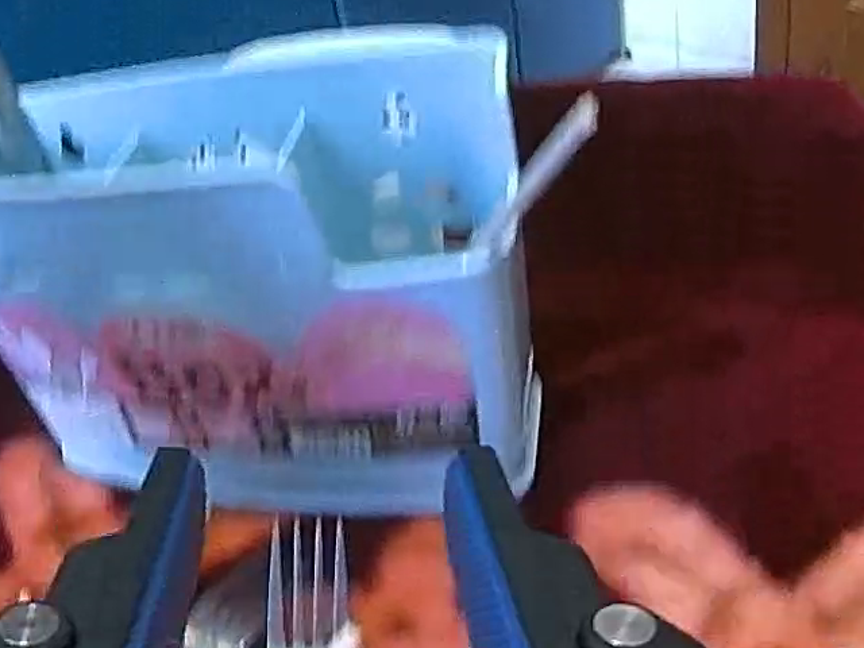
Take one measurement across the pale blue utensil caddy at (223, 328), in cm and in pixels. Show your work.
True span ≈ 15.8 cm
Edge pixels: (196, 59), (241, 506)
Apparent span = √((241 - 196)² + (506 - 59)²) = 449 px
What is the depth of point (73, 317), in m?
0.254
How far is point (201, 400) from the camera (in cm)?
26.3
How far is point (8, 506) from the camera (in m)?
0.310
